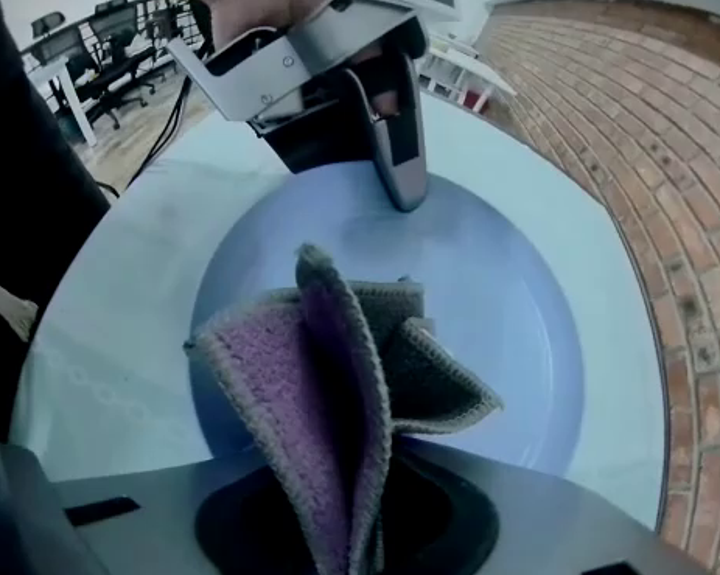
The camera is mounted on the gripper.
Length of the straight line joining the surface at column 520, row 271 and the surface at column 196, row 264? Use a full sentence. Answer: The surface at column 520, row 271 and the surface at column 196, row 264 sit about 25.2 cm from each other.
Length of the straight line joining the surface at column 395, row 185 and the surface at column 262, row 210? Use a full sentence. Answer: The distance from the surface at column 395, row 185 to the surface at column 262, row 210 is 9.0 cm.
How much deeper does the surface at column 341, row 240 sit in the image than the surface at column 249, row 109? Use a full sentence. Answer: The front-to-back separation from the surface at column 249, row 109 back to the surface at column 341, row 240 is 6.6 cm.
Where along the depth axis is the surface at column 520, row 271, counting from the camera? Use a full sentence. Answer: The range from the camera to the surface at column 520, row 271 is 18.8 cm.
